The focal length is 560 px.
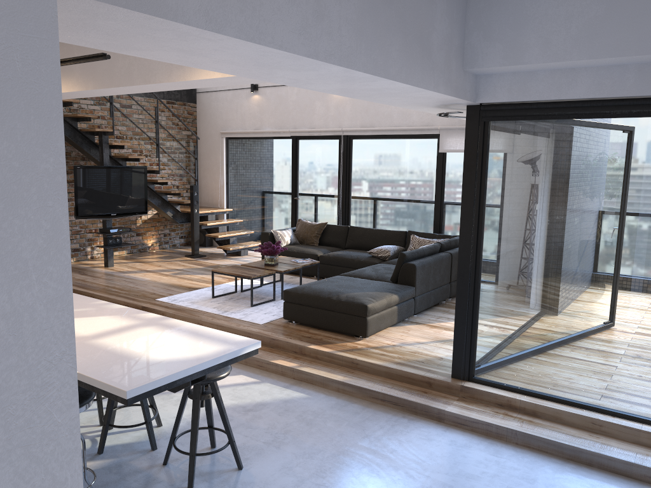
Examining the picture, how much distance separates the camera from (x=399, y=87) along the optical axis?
10.3 ft

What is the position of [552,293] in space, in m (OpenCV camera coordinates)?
(1.57, 0.28, 3.89)

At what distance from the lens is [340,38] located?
247cm

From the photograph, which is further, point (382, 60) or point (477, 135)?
point (477, 135)

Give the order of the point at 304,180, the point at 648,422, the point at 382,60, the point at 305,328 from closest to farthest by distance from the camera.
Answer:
1. the point at 382,60
2. the point at 648,422
3. the point at 305,328
4. the point at 304,180

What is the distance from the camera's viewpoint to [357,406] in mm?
4281

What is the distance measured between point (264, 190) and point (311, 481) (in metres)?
7.21

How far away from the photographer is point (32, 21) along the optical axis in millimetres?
609

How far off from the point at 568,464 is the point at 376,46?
9.03 ft

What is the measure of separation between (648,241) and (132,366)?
3.11m

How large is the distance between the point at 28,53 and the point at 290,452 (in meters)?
3.33

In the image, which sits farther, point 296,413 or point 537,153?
point 296,413

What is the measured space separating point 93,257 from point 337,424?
21.4 ft

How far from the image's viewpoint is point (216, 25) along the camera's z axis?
1.88 m

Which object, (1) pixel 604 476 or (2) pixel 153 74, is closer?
(1) pixel 604 476

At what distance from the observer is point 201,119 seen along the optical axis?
10.6 meters

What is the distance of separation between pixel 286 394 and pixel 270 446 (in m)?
0.83

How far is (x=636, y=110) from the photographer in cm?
339

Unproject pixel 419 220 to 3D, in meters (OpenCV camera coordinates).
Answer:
(1.40, -0.48, 8.35)

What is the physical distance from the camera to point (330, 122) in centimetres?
894

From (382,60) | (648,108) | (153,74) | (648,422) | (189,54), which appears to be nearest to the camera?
(189,54)

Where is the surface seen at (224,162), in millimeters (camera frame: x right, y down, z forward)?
(-1855, -1652, 10379)

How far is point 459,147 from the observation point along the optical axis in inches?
306
